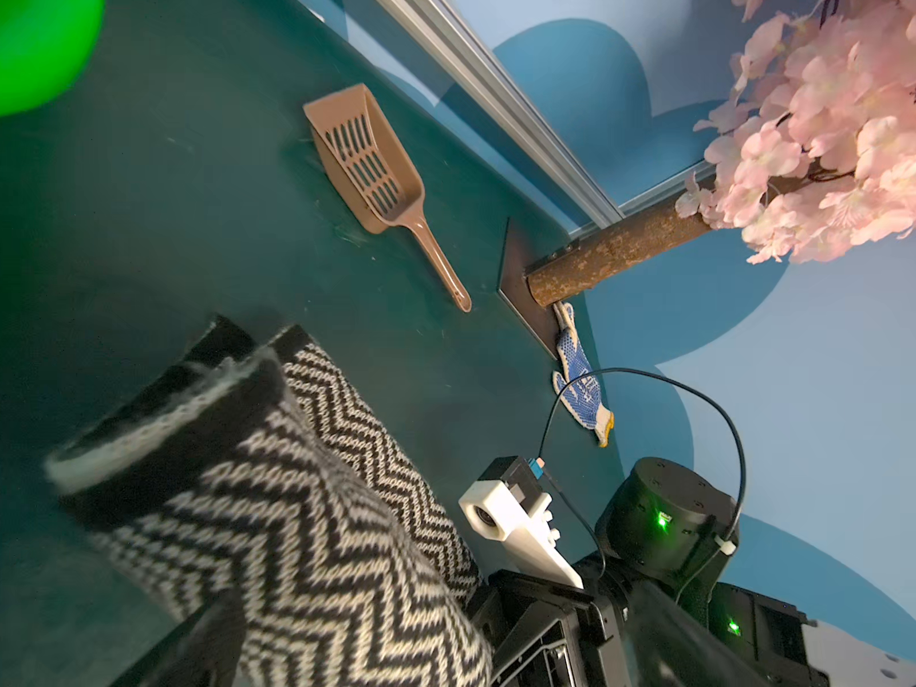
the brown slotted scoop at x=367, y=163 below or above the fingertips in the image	above
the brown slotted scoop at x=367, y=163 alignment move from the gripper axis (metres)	left: 0.06; up: 0.08
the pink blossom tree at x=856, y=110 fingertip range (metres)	0.41
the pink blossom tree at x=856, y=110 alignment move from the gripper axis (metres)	right: 0.30; up: 0.11
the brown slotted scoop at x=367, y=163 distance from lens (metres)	0.31
